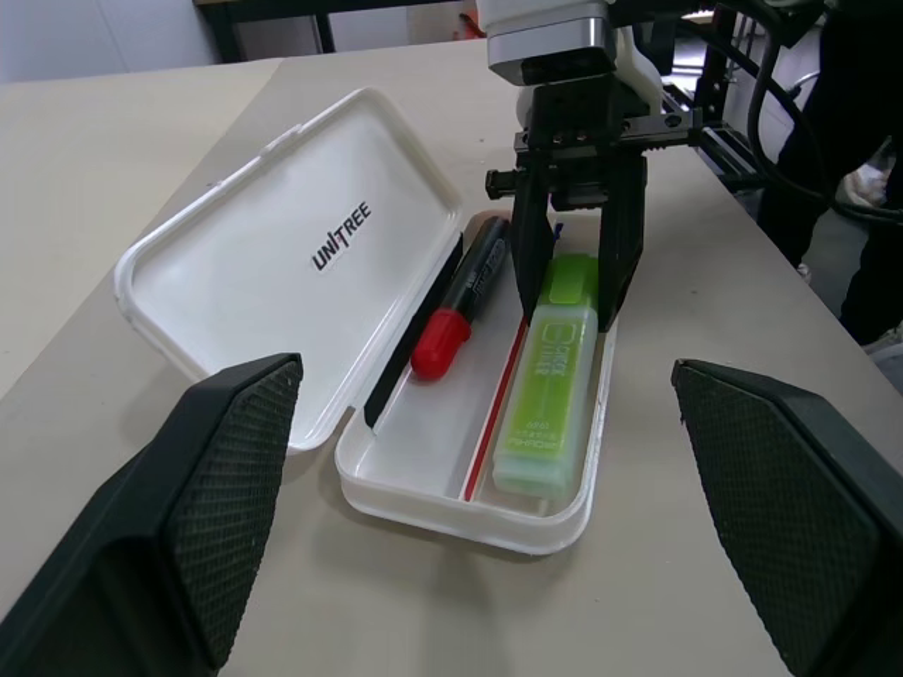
- required jaw opening for the green highlighter (centimetres): 2.6
- deeper of the green highlighter and the red marker: red marker
